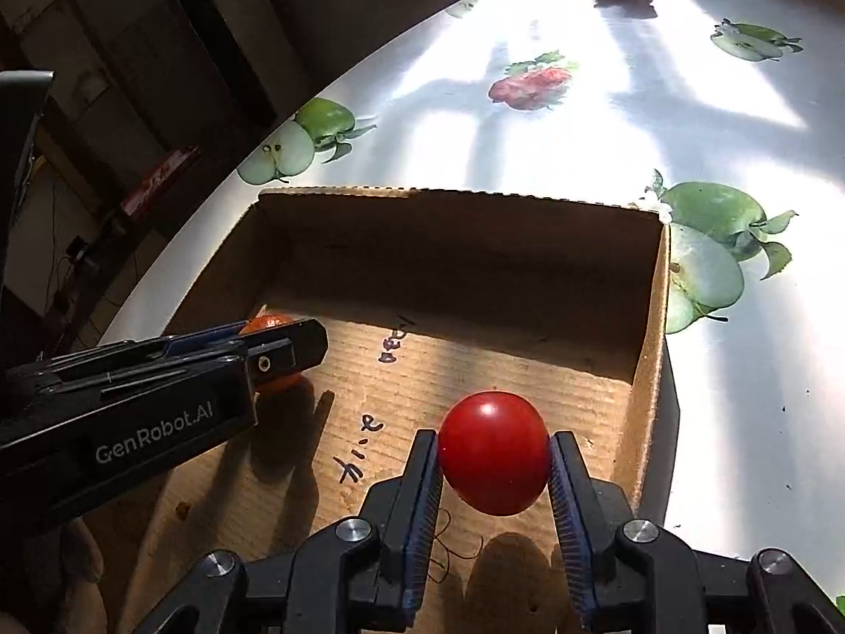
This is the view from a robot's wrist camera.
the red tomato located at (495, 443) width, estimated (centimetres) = 3
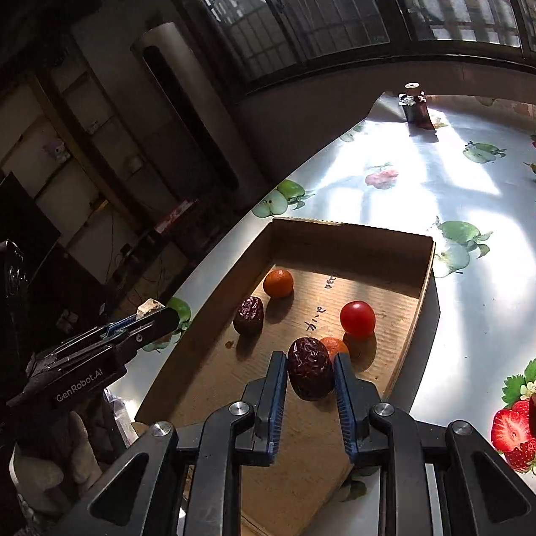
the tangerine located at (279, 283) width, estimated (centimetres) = 3
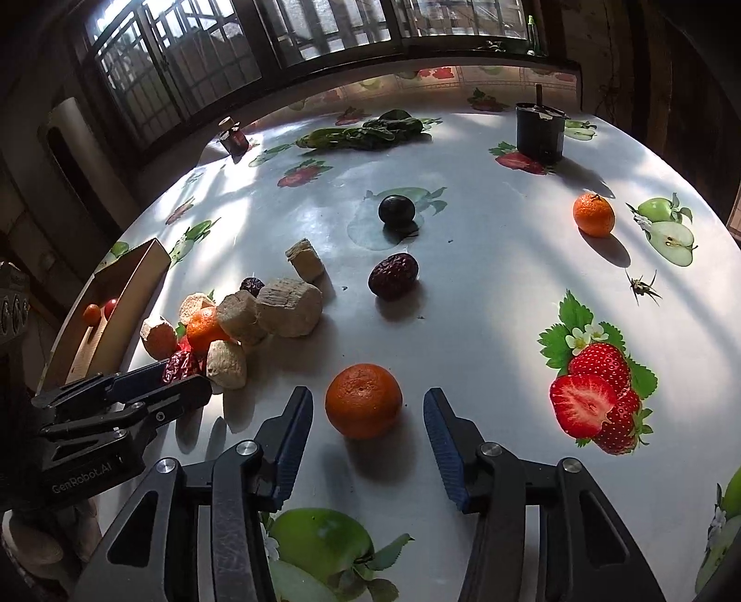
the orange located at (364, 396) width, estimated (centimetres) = 3
